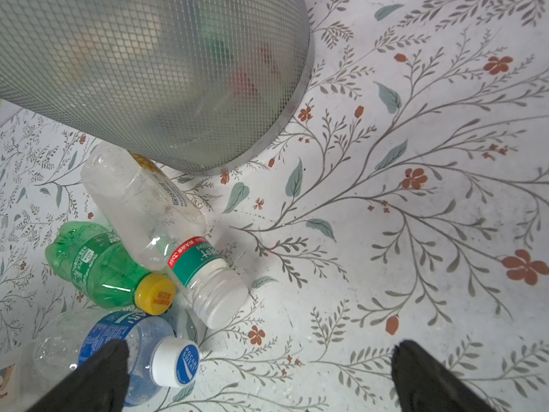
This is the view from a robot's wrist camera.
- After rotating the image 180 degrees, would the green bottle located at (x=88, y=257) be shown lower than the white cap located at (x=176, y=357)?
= yes
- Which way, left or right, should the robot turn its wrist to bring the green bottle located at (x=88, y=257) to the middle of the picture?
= left
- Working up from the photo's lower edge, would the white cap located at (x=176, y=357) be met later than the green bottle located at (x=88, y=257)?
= no
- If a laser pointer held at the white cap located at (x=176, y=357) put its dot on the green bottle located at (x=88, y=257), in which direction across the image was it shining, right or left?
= left
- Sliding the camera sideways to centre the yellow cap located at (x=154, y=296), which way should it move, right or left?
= left
